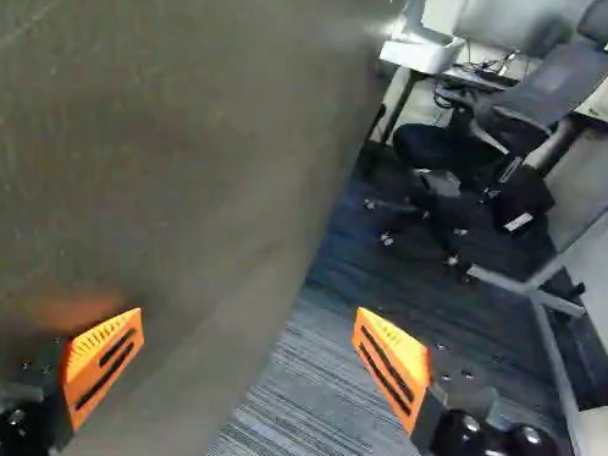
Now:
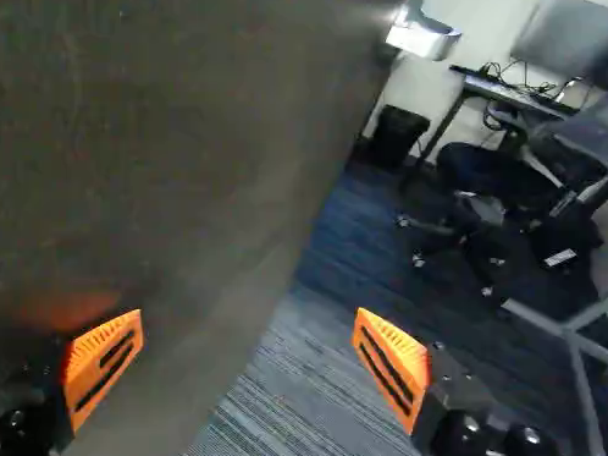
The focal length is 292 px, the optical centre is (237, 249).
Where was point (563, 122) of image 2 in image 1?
[505, 94]
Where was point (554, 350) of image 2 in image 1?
[519, 308]
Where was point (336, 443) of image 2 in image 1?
[322, 420]
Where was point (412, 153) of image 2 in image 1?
[372, 138]
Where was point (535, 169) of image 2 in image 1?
[484, 141]
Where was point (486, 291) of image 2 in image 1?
[452, 261]
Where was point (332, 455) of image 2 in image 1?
[319, 431]
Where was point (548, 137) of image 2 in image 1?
[492, 109]
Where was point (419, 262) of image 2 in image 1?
[387, 240]
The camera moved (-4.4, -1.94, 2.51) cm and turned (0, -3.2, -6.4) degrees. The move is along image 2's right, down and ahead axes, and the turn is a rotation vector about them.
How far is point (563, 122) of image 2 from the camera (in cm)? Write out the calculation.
In image 1: (505, 94)
Lens distortion: too large to triangulate
Depth ~ 132.9 cm
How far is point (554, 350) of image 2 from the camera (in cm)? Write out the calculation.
In image 1: (519, 308)
Lens distortion: too large to triangulate
Depth ~ 134.5 cm
